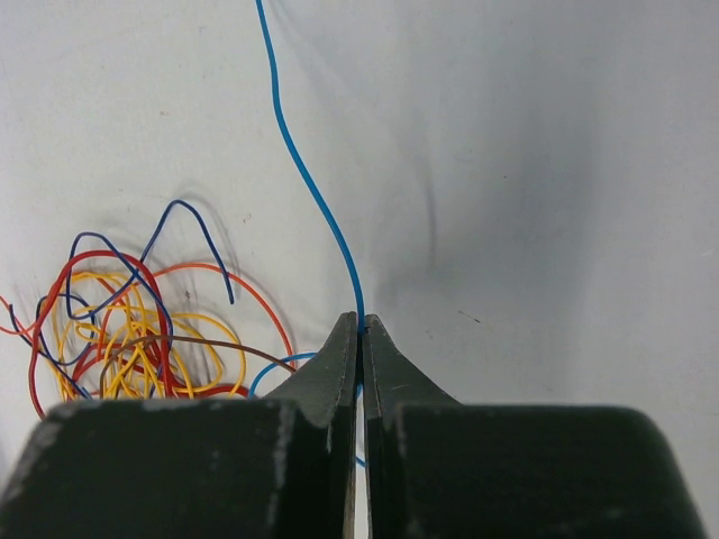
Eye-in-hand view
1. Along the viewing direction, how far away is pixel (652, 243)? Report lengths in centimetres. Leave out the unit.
11.8
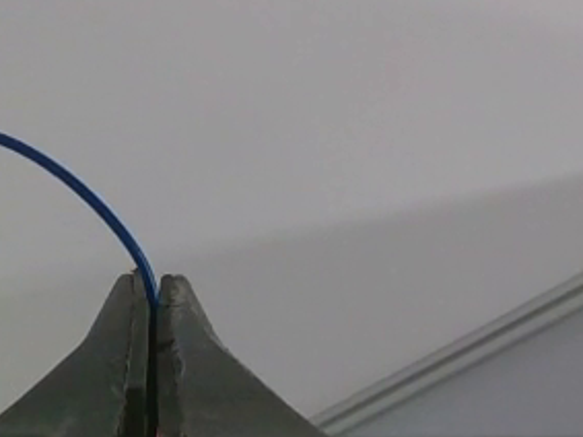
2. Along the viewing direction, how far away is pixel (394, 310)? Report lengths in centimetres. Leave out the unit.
86.0
